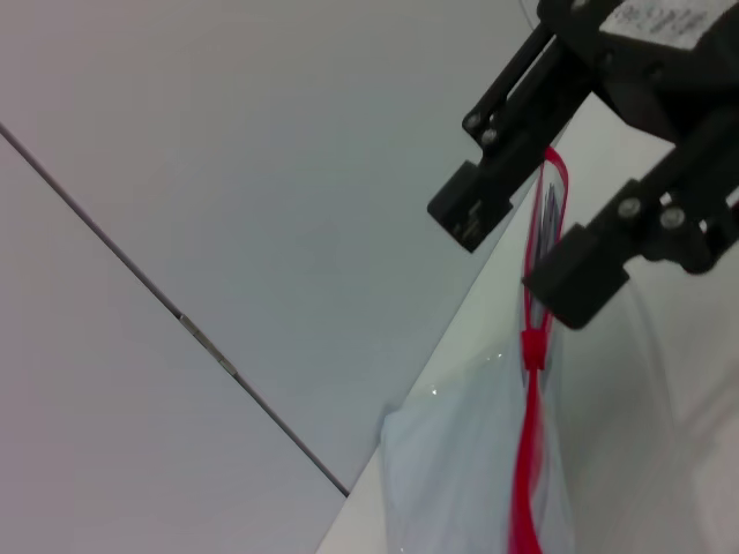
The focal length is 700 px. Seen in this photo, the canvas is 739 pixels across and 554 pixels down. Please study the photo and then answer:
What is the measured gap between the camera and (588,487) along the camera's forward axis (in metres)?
0.340

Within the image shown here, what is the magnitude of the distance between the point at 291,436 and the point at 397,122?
0.702ft

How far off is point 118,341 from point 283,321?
0.314 ft

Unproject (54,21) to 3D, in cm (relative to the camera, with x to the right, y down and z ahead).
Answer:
(-13.5, -11.4, 31.3)

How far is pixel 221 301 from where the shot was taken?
1.213 feet

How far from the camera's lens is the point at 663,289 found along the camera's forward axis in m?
0.406

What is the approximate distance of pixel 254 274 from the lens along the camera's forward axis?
0.384m

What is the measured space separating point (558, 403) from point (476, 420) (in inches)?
1.96

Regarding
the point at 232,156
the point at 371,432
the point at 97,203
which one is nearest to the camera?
the point at 97,203

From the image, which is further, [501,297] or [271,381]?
[501,297]

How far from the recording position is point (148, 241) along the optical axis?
1.124ft

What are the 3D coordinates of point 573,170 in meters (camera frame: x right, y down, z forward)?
(0.167, -0.087, 0.558)

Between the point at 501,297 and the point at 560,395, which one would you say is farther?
the point at 501,297

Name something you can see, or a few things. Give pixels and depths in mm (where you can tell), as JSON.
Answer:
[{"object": "small red slider", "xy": [532, 347]}, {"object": "red document bag", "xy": [461, 486], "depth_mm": 382}, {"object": "zipper", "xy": [528, 462], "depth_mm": 353}]

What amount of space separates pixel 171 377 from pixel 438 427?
16.4 centimetres

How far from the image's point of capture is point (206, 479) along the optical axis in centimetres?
36.3

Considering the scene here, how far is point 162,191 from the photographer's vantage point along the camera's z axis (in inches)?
13.67

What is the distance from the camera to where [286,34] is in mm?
402
